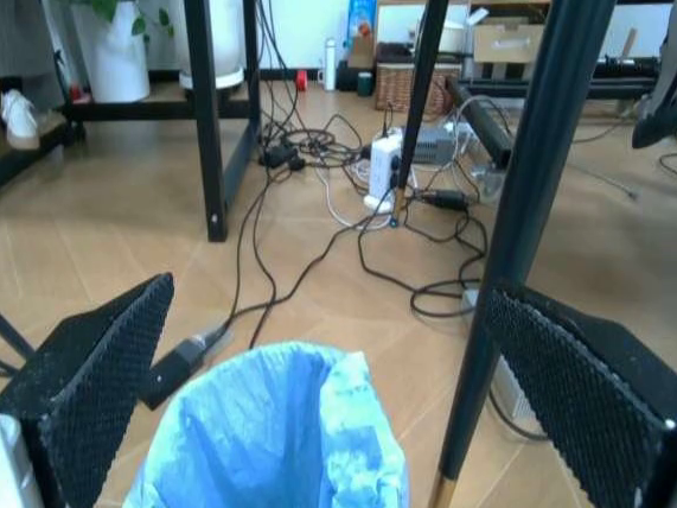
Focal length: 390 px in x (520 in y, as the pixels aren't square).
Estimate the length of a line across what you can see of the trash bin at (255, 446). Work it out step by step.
True span ≈ 22.2 cm
Opposite edges: (147, 455), (392, 435)
Span in pixels = √((392 − 147)² + (455 − 435)²) = 246 px
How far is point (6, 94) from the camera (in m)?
1.339
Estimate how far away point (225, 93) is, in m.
2.270
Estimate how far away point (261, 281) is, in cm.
98.8
